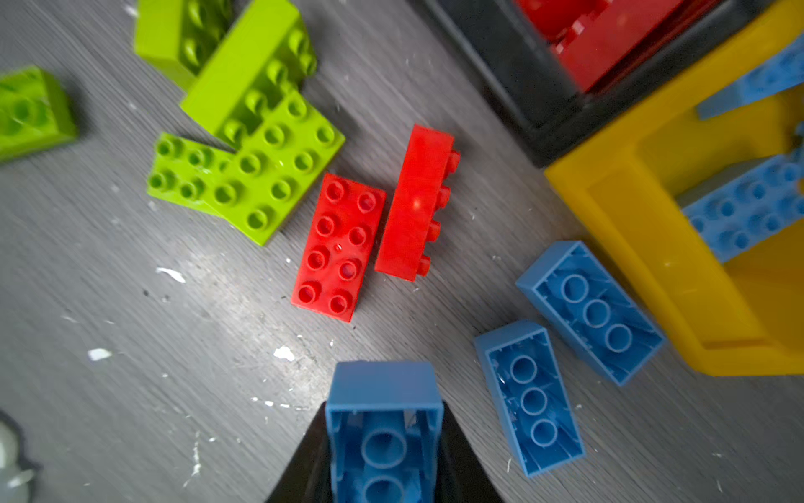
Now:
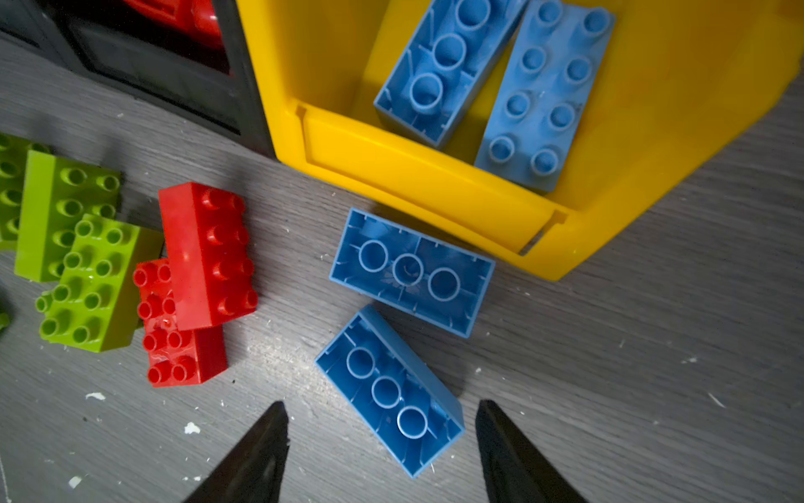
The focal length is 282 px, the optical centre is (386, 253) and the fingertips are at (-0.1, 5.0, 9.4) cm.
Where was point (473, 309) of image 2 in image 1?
[632, 366]
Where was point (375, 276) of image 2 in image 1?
[567, 305]
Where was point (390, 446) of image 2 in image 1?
[519, 444]
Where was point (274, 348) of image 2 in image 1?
[411, 315]
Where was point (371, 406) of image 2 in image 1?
[517, 409]
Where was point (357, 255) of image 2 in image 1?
[561, 281]
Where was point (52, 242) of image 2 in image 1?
[244, 101]
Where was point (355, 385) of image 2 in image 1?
[508, 385]
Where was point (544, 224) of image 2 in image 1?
[744, 339]
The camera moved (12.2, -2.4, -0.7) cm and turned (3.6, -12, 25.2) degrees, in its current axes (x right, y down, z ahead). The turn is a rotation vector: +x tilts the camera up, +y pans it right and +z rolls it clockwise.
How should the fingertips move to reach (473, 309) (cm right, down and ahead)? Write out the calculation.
In image 1: (632, 366)
Lens distortion: small
Without the rotation = (632, 366) rotated by (-3.6, 12, -25.2) degrees = (808, 254)
Parallax in x = 808 − 473 = 335 px
Pixels from centre = 808 − 386 = 422 px
Depth = (focal length × move right − pixels from centre × move ahead) / parallax = (282 × 12.2 − 422 × (-0.7)) / 335 = (3440.4 − (-295.4)) / 335 = 3735.8 / 335 = 11.2 cm
Right of the camera = (x − centre x) × depth / focal length = (473 − 386) × 11.2 / 282 = 3.5 cm
Down from the camera = (y − centre y) × depth / focal length = (309 − 253) × 11.2 / 282 = 2.2 cm
From the fingertips = (right, down, depth) − fingertips = (3.5, 2.2, 11.2) − (-0.1, 5.0, 9.4) = (3.6, -2.8, 1.8) cm
Between the fingers? no
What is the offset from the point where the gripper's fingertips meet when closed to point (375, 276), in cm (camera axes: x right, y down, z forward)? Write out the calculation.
In image 1: (567, 305)
Lens distortion: small
Without the rotation = (567, 305) rotated by (-3.6, 12, -25.2) degrees = (675, 221)
Parallax in x = 675 − 375 = 300 px
Pixels from centre = 675 − 386 = 289 px
Depth = (focal length × move right − pixels from centre × move ahead) / parallax = (282 × 12.2 − 289 × (-0.7)) / 300 = (3440.4 − (-202.3)) / 300 = 3642.7 / 300 = 12.1 cm
Right of the camera = (x − centre x) × depth / focal length = (375 − 386) × 12.1 / 282 = -0.5 cm
Down from the camera = (y − centre y) × depth / focal length = (276 − 253) × 12.1 / 282 = 1.0 cm
From the fingertips = (right, down, depth) − fingertips = (-0.5, 1.0, 12.1) − (-0.1, 5.0, 9.4) = (-0.4, -4.0, 2.7) cm
Between the fingers? no
